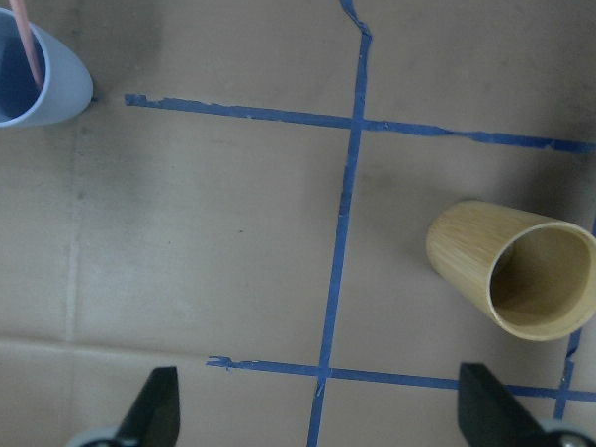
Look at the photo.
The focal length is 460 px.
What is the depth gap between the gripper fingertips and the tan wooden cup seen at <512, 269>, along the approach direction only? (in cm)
24.3cm along the approach axis.

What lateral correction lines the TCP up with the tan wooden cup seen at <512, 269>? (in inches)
For the tan wooden cup seen at <512, 269>: 7.5in to the right.

